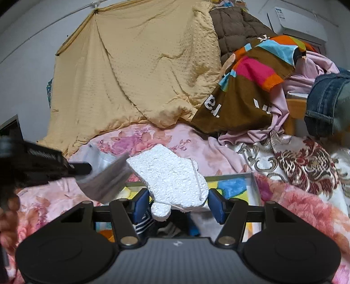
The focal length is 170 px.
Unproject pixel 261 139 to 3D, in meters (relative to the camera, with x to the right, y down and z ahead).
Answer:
(0.246, -0.009, 0.430)

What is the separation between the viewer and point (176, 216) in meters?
0.199

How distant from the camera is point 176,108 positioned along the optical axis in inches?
26.28

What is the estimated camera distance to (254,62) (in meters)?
0.455

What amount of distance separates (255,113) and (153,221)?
38.6 cm

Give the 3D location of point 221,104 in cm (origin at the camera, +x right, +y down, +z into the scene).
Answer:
(18.1, -15.1, 63.1)

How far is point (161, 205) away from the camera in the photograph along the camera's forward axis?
125 mm

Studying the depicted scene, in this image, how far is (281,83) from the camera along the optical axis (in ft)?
1.366

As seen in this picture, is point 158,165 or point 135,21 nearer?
point 158,165

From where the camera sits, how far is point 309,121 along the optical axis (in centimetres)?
26.3

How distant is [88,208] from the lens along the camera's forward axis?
0.252 feet

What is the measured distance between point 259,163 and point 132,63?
2.996 ft

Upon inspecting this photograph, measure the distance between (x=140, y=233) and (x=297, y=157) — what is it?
314 mm

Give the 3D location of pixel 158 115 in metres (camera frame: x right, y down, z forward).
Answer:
(-0.066, -0.112, 0.681)

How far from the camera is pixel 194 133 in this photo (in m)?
0.650

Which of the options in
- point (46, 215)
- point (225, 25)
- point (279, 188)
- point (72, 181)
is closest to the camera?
point (279, 188)

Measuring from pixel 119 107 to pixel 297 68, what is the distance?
798 millimetres

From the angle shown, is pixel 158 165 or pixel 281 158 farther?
pixel 281 158

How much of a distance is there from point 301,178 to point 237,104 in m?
0.322

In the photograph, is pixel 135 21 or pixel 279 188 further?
pixel 135 21

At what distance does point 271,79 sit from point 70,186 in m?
0.748

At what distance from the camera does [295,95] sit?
386 mm

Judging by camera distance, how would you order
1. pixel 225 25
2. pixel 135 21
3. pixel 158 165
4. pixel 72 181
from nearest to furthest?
1. pixel 158 165
2. pixel 72 181
3. pixel 225 25
4. pixel 135 21
